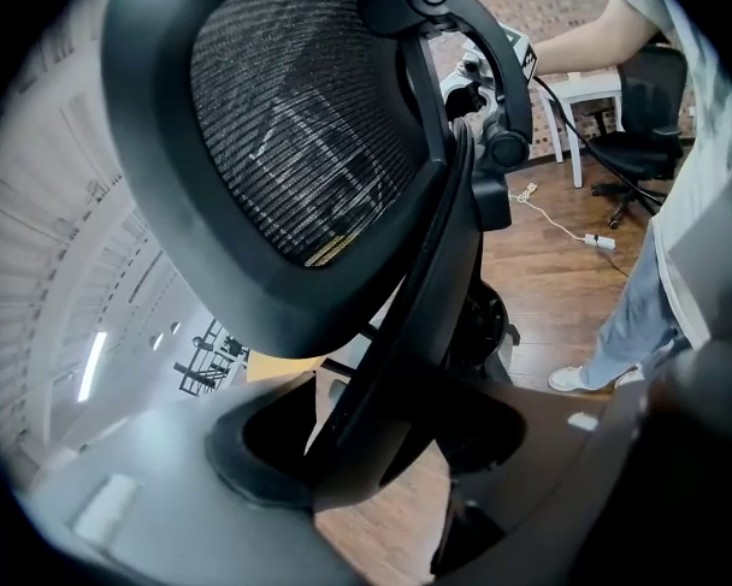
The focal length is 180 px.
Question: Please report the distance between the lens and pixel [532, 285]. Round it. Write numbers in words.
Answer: Thirty-six inches

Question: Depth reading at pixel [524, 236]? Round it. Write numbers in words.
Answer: Forty-three inches

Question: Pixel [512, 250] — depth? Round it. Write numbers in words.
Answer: Forty-four inches

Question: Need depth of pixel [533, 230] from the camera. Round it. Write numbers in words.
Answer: Forty-one inches

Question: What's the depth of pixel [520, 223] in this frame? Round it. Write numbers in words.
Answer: Forty-five inches

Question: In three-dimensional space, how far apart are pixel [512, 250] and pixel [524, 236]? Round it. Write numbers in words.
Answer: Seven inches

